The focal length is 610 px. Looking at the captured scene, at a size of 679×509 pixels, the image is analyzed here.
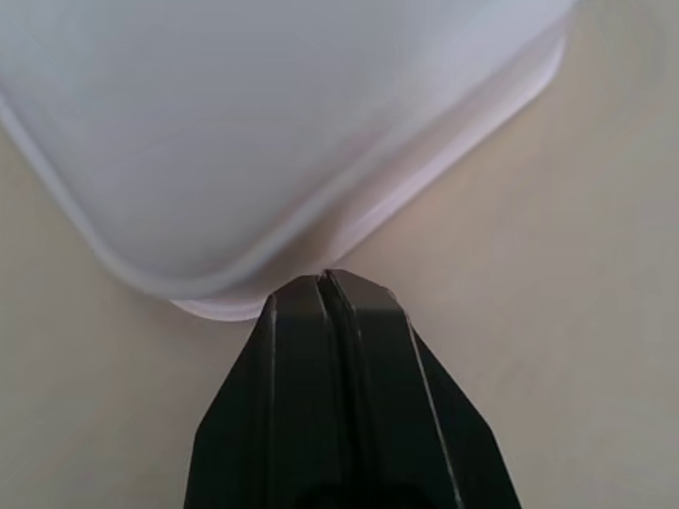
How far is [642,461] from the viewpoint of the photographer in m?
0.096

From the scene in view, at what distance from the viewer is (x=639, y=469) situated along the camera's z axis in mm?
96

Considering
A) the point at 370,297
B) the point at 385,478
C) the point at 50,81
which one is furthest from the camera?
the point at 50,81

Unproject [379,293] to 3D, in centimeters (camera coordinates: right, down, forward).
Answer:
(0.5, 0.5, 8.0)

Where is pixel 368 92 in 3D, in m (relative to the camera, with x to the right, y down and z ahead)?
(0.005, -0.026, 0.101)

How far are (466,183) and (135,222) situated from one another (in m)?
0.056

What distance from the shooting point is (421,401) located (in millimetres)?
63

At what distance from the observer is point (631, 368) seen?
0.102 meters

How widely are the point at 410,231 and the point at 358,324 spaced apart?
0.123 feet

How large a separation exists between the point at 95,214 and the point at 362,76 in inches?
1.96

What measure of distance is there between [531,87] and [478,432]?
0.067 m

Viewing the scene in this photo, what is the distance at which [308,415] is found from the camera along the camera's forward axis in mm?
60

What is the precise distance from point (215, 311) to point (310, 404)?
40mm

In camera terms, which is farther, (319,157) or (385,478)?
(319,157)

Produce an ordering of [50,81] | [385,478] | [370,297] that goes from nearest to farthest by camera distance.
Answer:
[385,478]
[370,297]
[50,81]

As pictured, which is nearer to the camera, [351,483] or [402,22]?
[351,483]

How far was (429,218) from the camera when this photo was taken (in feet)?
0.344

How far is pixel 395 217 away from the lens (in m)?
0.105

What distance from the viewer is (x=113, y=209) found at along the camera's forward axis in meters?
0.098

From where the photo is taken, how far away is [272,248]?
9.4 cm

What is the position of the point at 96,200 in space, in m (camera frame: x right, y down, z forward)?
(-0.041, -0.009, 0.099)

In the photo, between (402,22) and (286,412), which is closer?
(286,412)
